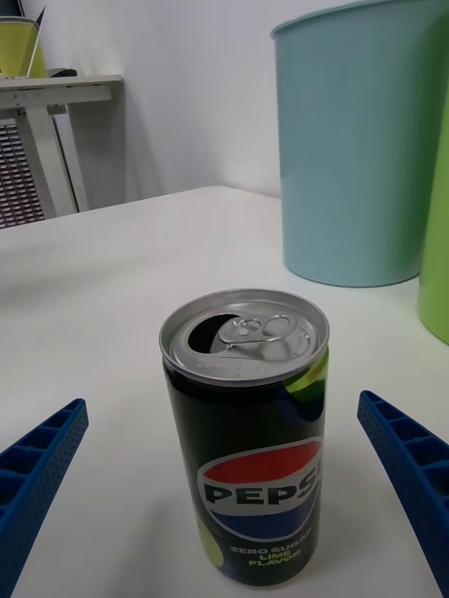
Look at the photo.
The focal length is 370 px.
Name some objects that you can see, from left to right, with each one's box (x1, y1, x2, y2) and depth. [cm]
1. black pepsi can: [160, 289, 329, 586]; 9.7 cm
2. light blue bin: [272, 0, 449, 287]; 27.0 cm

